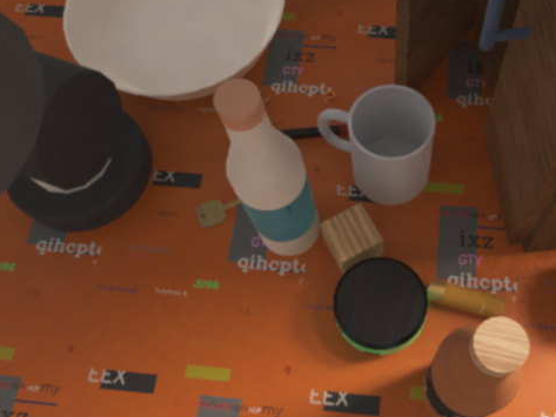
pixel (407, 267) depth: 0.537 m
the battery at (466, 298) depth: 0.529 m
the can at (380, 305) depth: 0.526 m
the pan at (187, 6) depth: 0.734 m
